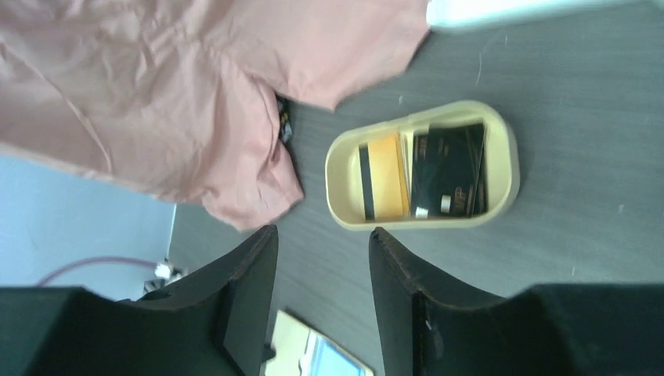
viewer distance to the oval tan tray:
30.8 centimetres
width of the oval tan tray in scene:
11.3 centimetres
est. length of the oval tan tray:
19.0 centimetres
